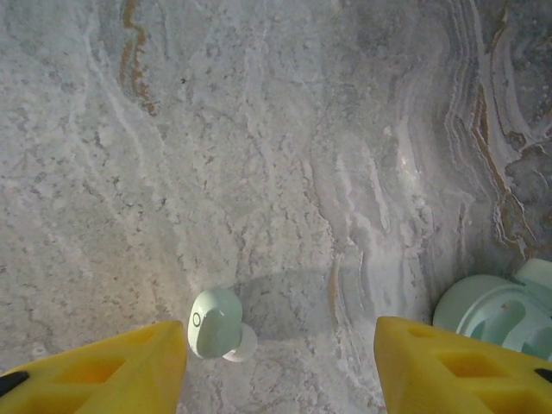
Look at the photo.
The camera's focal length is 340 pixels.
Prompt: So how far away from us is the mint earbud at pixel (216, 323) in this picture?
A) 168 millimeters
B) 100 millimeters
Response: B

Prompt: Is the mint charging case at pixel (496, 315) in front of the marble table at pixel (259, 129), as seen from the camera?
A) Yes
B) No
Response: B

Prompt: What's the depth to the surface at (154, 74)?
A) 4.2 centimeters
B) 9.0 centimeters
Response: B

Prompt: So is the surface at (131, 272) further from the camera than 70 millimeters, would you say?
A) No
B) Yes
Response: B

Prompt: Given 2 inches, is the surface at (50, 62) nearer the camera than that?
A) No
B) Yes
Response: A

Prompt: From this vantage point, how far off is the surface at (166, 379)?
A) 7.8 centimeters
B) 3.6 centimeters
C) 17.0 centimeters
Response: A

